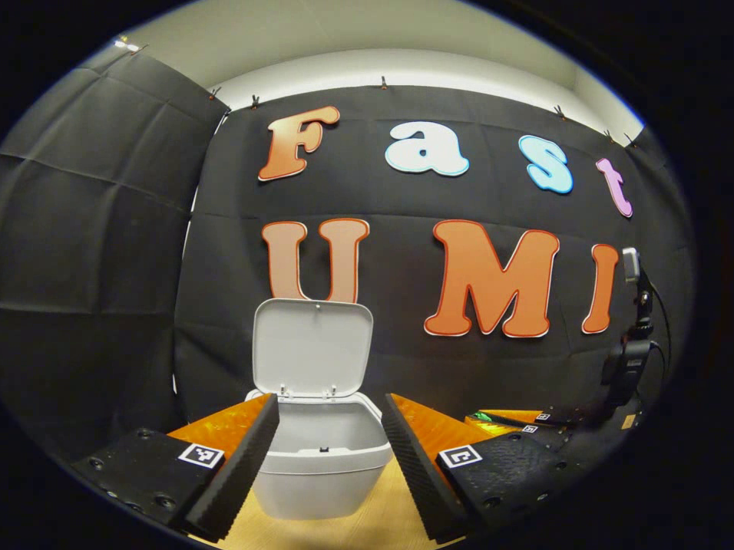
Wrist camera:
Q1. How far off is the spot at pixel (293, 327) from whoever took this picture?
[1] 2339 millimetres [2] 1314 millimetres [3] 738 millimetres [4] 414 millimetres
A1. [4]

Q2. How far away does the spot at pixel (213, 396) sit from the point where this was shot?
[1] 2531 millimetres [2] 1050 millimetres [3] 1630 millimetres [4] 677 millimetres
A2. [4]

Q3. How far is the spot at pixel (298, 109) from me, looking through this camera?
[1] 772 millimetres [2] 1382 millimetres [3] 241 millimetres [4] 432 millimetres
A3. [1]

